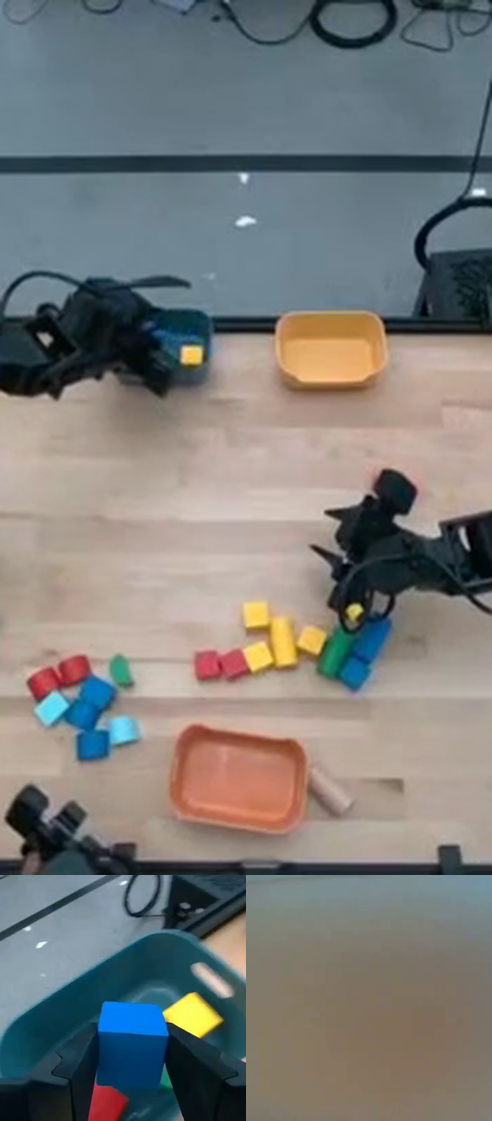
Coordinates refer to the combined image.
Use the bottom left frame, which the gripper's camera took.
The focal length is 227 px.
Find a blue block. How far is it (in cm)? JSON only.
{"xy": [131, 1041], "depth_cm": 9.3}
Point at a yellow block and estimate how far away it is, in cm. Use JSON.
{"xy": [192, 1015], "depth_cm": 15.9}
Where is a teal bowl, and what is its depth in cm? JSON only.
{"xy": [51, 1020], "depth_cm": 15.8}
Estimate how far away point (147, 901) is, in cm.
134.3
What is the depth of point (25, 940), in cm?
131.5
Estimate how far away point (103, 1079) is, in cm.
10.0
